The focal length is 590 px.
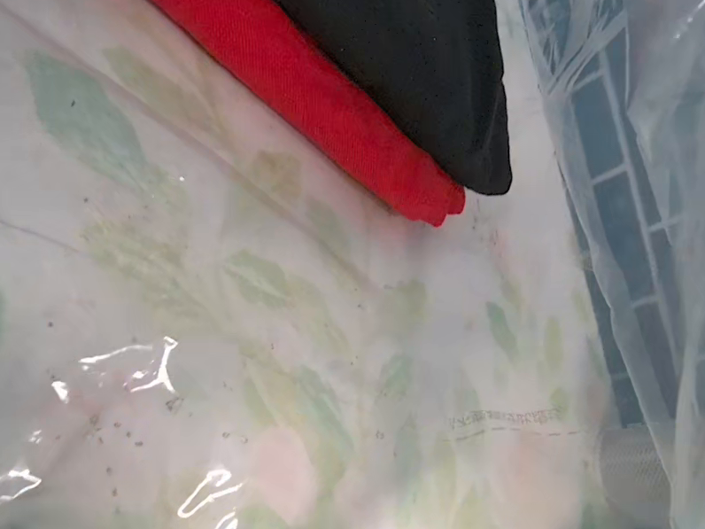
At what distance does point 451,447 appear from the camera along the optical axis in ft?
1.08

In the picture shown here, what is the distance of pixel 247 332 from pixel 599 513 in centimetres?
36.9

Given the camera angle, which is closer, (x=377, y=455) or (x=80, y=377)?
(x=80, y=377)

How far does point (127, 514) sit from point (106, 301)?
6.6cm

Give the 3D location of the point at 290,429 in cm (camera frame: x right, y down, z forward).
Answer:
(-2.6, 6.6, 24.5)

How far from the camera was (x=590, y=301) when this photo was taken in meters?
0.58

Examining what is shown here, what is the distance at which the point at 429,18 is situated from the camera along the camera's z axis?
327mm

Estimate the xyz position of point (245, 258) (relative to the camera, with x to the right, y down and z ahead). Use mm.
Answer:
(-45, 0, 256)

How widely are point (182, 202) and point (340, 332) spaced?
0.09m

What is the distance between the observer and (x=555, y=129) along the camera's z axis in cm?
63.9

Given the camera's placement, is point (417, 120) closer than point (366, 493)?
No

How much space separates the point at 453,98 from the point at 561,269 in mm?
259

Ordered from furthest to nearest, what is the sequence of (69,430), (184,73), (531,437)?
(531,437) → (184,73) → (69,430)

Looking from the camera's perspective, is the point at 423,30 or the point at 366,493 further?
the point at 423,30

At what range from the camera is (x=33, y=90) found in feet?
0.69

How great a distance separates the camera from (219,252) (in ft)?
0.81

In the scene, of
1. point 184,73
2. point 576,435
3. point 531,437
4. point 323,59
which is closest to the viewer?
point 184,73

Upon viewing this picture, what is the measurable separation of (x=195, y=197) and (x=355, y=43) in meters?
0.10

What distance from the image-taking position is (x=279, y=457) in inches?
9.29

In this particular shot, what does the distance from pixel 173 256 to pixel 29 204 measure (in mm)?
50

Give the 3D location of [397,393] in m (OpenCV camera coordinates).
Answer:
(0.023, 0.066, 0.307)

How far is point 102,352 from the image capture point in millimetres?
195

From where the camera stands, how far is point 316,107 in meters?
0.30
